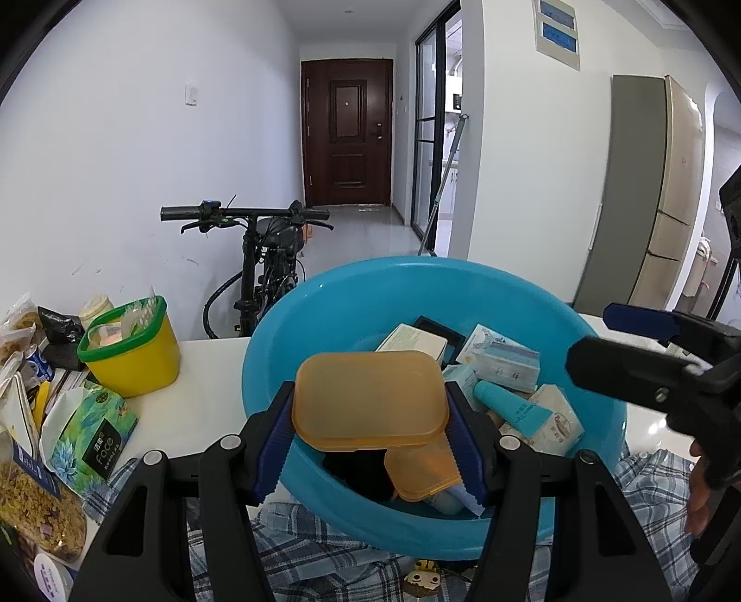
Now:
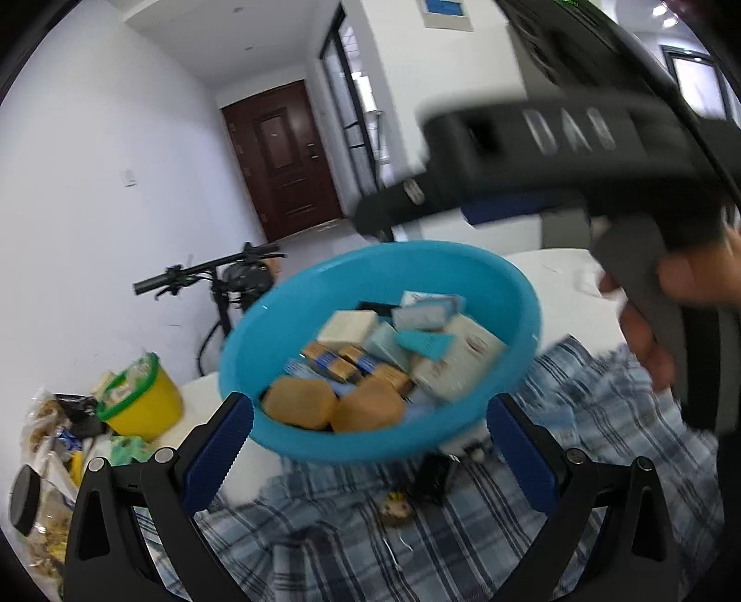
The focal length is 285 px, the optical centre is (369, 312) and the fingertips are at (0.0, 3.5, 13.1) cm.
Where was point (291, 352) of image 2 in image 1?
[333, 348]
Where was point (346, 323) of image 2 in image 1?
[411, 343]
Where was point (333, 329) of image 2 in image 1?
[397, 344]
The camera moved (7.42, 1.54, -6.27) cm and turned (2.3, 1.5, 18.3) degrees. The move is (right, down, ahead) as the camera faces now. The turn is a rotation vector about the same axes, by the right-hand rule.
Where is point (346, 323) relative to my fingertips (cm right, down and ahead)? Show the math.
In image 1: (411, 343)
Lens distortion: small
Corrected for the turn = (411, 343) rotated by (-2.3, -1.5, -18.3) degrees = (413, 341)
Parallax in x = 413 − 346 = 67 px
Pixels from centre = 413 − 369 = 44 px
Depth = (focal length × move right − pixels from centre × move ahead) / parallax = (285 × 7.42 − 44 × (-6.27)) / 67 = (2114.7 − (-275.88)) / 67 = 2390.58 / 67 = 35.7 cm
Right of the camera = (x − centre x) × depth / focal length = (346 − 369) × 35.7 / 285 = -2.9 cm
Down from the camera = (y − centre y) × depth / focal length = (323 − 312) × 35.7 / 285 = 1.4 cm
Offset = (right, down, depth) − fingertips = (-2.9, 1.4, 35.7) − (0.0, 3.5, 13.1) = (-2.9, -2.1, 22.6) cm
Between the fingers? no
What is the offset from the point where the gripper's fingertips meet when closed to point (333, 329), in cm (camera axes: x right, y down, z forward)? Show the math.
In image 1: (397, 344)
Lens distortion: small
Corrected for the turn = (397, 344) rotated by (-2.3, -1.5, -18.3) degrees = (400, 346)
Parallax in x = 400 − 333 = 67 px
Pixels from centre = 400 − 369 = 31 px
Depth = (focal length × move right − pixels from centre × move ahead) / parallax = (285 × 7.42 − 31 × (-6.27)) / 67 = (2114.7 − (-194.37)) / 67 = 2309.07 / 67 = 34.5 cm
Right of the camera = (x − centre x) × depth / focal length = (333 − 369) × 34.5 / 285 = -4.4 cm
Down from the camera = (y − centre y) × depth / focal length = (329 − 312) × 34.5 / 285 = 2.1 cm
Offset = (right, down, depth) − fingertips = (-4.4, 2.1, 34.5) − (0.0, 3.5, 13.1) = (-4.4, -1.4, 21.4) cm
Between the fingers? no
